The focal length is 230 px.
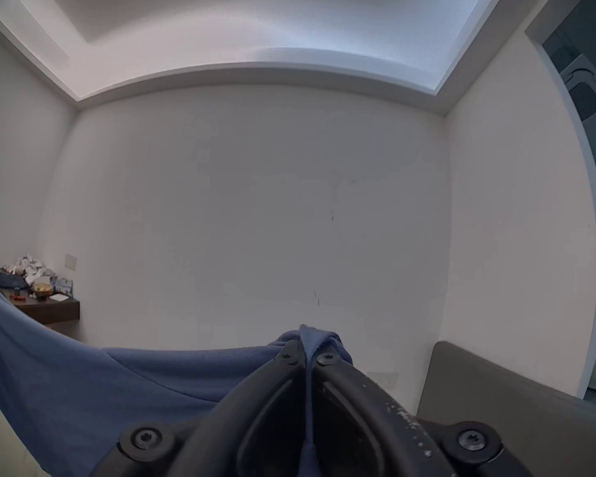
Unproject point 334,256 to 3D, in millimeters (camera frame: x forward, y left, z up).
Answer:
(1112, -177, -87)

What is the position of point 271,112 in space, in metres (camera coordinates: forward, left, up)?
(1.256, 0.167, 0.750)

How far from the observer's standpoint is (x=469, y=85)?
2.888ft

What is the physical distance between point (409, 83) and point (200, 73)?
1.342 m

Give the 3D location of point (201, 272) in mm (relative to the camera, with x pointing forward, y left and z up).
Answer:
(1131, 499, -175)

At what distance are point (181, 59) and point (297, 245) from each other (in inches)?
65.04

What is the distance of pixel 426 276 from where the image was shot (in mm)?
1071

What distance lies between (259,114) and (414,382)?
1.763 m

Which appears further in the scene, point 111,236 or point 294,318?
point 111,236

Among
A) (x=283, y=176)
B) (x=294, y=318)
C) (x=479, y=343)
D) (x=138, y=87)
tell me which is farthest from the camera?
(x=138, y=87)

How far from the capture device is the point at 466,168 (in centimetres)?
97.9

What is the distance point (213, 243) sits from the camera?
115.0cm

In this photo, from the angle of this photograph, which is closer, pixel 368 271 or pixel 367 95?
pixel 368 271

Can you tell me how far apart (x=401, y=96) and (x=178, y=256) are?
1613mm

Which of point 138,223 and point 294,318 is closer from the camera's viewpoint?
point 294,318

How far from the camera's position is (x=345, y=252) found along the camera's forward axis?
111.3 cm

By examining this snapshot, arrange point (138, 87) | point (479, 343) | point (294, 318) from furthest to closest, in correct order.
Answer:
point (138, 87) → point (294, 318) → point (479, 343)

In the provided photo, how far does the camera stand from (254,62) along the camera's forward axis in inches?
46.14

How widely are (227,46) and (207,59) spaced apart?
0.571 feet

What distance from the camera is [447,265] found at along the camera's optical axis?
1072 millimetres

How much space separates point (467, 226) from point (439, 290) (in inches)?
14.39

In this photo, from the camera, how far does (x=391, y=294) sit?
3.509 ft

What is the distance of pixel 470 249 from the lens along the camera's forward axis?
35.37 inches
